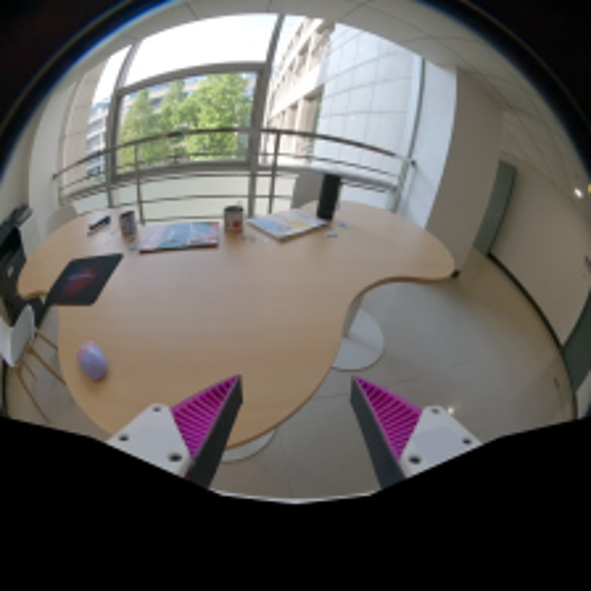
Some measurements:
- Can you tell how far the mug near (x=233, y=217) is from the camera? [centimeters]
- 72.8 centimeters
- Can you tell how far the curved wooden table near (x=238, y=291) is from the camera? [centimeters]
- 54.0 centimeters
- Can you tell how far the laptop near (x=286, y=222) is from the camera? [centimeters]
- 86.6 centimeters
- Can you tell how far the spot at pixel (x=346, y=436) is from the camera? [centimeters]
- 95.2 centimeters
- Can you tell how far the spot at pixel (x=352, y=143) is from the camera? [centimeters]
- 172.1 centimeters
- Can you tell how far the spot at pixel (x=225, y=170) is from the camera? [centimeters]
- 179.9 centimeters
